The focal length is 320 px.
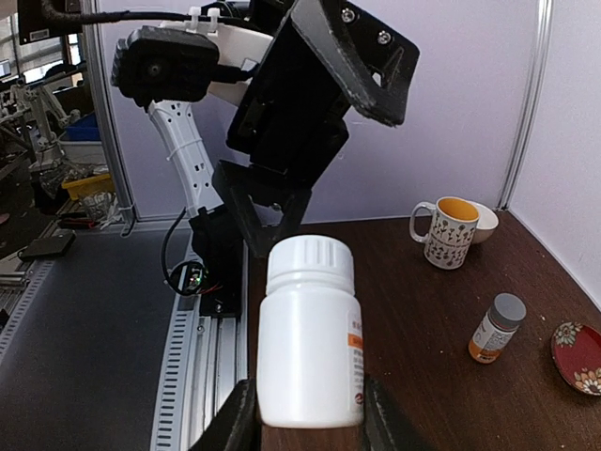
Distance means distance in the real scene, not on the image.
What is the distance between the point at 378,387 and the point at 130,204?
0.743m

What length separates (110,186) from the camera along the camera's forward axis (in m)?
0.768

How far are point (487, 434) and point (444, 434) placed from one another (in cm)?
6.4

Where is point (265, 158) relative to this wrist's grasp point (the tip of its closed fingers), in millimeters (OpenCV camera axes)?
(-27, -96, 110)

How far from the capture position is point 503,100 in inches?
25.92

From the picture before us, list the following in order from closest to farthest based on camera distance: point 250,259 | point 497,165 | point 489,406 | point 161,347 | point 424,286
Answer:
point 489,406 → point 161,347 → point 424,286 → point 250,259 → point 497,165

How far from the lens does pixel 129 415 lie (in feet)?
1.079

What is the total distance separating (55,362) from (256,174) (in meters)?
0.489

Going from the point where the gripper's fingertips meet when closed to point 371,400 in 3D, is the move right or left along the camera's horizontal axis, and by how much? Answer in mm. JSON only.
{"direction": "right", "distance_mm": 17}

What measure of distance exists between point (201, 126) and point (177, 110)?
0.170 m

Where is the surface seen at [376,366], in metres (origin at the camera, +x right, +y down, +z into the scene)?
(0.101, 0.204, 0.416)

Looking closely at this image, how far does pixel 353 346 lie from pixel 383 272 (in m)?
0.518

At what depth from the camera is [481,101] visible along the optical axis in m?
0.658

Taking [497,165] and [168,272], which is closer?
[168,272]

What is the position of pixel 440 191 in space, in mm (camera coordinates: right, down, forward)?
(355, -84, 782)

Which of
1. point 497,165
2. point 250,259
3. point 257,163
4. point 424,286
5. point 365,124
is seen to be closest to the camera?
point 257,163

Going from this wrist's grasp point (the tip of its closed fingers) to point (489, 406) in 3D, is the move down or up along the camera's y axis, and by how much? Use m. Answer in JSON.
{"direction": "down", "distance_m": 0.201}

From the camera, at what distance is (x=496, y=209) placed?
83.1cm

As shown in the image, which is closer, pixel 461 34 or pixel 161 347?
pixel 161 347

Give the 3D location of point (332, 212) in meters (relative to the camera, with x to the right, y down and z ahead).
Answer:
(0.068, -0.026, 0.779)

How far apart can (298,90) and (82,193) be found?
86.7 centimetres

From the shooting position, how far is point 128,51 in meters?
0.124

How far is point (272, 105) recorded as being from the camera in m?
0.177

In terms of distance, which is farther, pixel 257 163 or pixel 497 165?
pixel 497 165

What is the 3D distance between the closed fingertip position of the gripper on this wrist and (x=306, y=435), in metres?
0.316

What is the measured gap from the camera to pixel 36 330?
0.416 meters

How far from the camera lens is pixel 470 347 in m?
0.420
